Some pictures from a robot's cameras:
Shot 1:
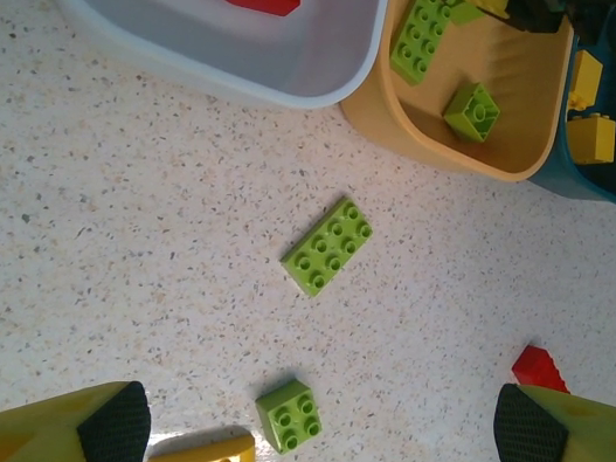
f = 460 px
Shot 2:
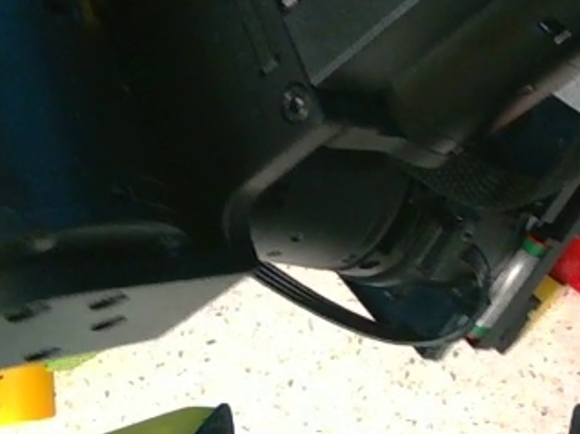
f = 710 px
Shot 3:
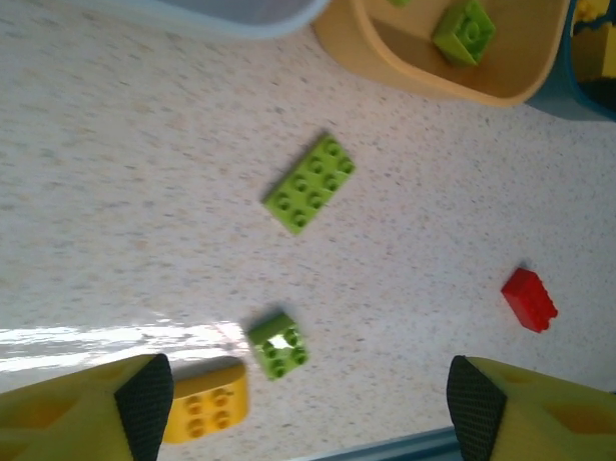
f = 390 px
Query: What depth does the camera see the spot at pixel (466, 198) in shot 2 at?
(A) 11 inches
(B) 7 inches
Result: B
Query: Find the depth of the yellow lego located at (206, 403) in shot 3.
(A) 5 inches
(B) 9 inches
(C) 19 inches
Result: B
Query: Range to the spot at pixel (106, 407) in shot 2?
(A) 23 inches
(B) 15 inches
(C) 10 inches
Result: B
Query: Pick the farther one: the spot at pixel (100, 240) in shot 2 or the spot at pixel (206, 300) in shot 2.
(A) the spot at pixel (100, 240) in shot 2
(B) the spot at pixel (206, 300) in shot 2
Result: B
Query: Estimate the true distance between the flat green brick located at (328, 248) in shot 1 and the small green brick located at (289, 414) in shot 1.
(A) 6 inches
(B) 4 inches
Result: B
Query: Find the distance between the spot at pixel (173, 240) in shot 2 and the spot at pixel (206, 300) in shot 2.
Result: 1 inch.
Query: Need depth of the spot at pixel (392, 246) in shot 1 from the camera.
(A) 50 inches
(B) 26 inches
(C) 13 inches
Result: C
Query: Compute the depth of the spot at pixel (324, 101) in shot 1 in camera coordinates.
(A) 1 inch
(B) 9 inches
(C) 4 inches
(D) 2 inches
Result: B
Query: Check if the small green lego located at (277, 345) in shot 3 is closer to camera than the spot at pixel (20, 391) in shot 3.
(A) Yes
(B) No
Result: B
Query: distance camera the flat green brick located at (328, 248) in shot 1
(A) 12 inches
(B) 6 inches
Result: A
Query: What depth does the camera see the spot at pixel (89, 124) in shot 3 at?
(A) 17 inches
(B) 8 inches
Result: B
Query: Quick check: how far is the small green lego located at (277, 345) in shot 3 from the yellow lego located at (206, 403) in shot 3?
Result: 2 inches.
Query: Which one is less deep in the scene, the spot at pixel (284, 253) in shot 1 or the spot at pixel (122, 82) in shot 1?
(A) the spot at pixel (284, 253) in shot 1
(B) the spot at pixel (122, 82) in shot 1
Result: B
